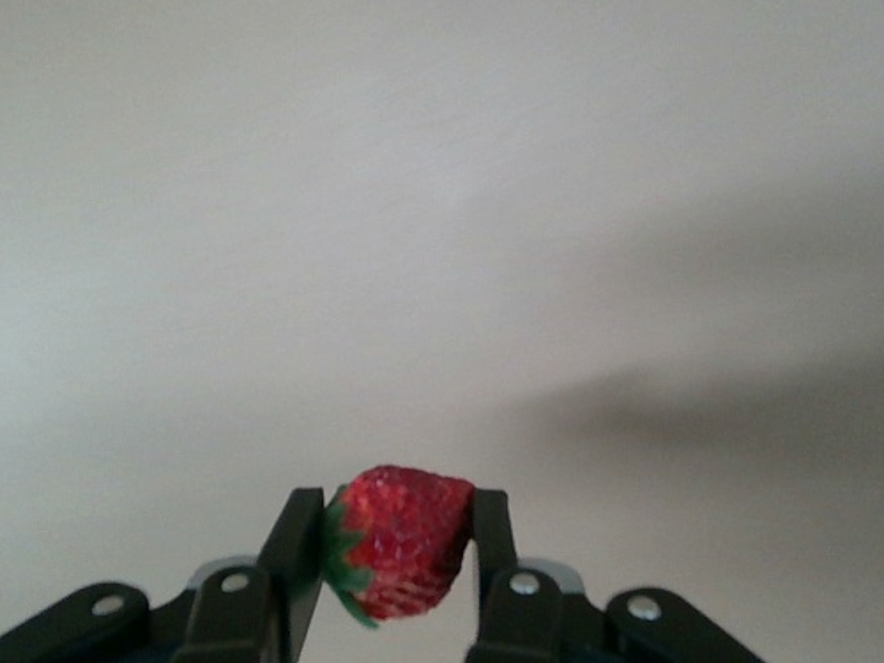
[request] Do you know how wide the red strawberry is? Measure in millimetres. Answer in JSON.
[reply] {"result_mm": 30}
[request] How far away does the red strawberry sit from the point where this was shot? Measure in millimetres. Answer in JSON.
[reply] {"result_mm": 143}
